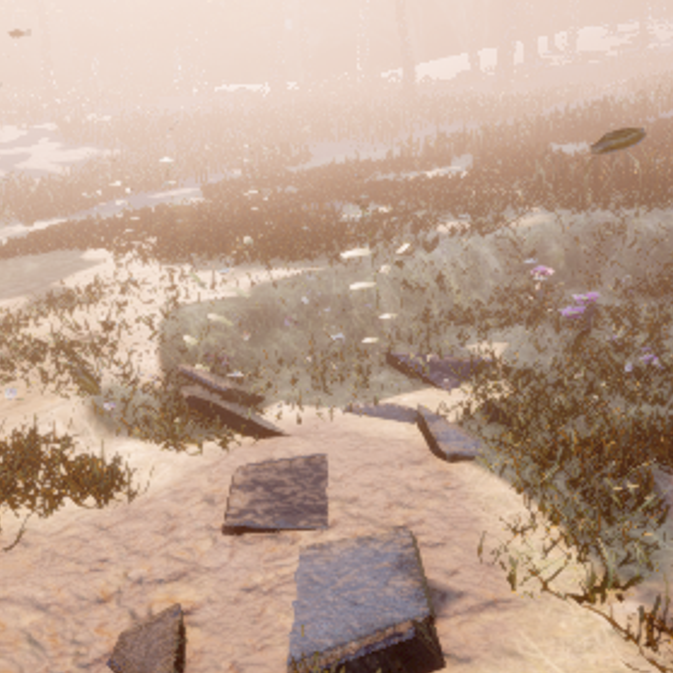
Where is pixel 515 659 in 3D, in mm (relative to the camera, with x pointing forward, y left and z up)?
(5905, -1247, -2373)

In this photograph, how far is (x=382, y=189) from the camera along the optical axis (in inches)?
880

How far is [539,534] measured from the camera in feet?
24.5

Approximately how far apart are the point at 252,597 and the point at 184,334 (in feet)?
20.9

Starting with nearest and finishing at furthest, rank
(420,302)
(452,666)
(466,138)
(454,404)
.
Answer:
(452,666) < (454,404) < (420,302) < (466,138)

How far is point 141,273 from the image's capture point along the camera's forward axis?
1669 cm

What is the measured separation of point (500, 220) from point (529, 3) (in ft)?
253

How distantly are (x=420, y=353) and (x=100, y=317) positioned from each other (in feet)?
18.7

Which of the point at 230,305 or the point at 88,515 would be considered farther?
the point at 230,305

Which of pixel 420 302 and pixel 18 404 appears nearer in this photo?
pixel 18 404

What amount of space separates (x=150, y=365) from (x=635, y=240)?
9131 millimetres

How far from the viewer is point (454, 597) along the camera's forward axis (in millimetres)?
6634

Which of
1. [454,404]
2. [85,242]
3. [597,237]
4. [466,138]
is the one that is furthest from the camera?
[466,138]

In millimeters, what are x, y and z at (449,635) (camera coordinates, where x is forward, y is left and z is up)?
(6175, -825, -2327)

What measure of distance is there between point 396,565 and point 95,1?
83.4 m

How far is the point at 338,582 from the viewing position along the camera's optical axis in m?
6.83

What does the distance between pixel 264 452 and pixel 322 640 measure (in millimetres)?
3650

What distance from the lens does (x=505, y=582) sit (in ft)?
22.3

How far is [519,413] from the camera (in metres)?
9.40

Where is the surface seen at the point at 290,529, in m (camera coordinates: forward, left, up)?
(7.75, 0.51, -1.95)

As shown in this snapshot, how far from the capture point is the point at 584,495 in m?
7.89

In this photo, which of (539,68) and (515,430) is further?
(539,68)

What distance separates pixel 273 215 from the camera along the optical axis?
20.4 meters
